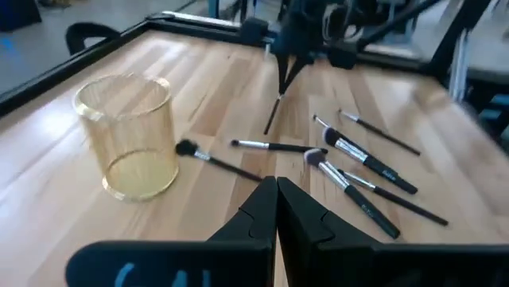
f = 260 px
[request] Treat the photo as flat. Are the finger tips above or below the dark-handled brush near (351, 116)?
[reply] The finger tips appear below the dark-handled brush near (351, 116) in the photo.
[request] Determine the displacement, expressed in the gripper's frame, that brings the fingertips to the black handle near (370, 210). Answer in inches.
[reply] It's 4.4 inches to the right, 4.1 inches down and 5.6 inches forward in the gripper's frame.
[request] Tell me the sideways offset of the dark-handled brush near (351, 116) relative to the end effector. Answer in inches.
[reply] 5.8 inches to the right, roughly.
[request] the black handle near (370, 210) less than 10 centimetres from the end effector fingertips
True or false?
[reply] false
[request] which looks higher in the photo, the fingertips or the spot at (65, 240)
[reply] In the photo, the fingertips appear higher than the spot at (65, 240).
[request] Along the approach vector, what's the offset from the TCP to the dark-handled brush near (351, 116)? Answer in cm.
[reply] Around 33.0 centimetres to go.
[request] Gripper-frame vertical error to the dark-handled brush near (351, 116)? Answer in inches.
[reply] Move the gripper 1.8 inches down.
